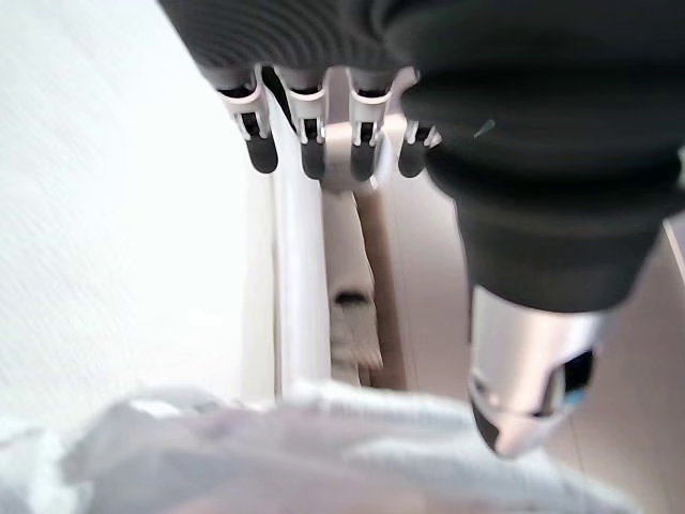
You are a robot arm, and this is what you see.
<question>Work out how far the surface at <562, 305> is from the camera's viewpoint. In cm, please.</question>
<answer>Estimated at 7.2 cm.</answer>
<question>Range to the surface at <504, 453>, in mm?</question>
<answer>Roughly 138 mm.</answer>
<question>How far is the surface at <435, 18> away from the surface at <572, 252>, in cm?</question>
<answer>5.1 cm</answer>
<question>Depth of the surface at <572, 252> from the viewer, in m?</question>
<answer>Roughly 0.064 m from the viewpoint.</answer>
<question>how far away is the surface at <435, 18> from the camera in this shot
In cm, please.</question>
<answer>About 6.2 cm from the camera.</answer>
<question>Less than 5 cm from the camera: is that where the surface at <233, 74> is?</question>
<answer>nope</answer>
